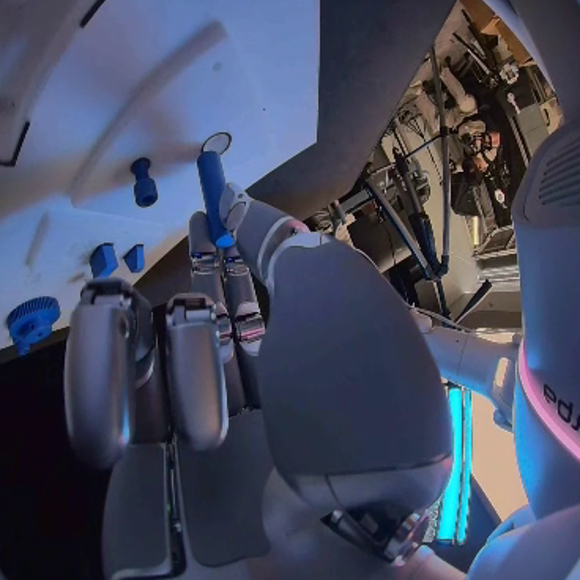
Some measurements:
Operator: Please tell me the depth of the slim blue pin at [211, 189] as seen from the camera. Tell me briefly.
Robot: About 126 millimetres.
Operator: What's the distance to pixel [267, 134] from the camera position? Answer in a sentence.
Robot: I'd say 155 millimetres.
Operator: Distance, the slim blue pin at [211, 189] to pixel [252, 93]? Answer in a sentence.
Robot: I'd say 56 millimetres.
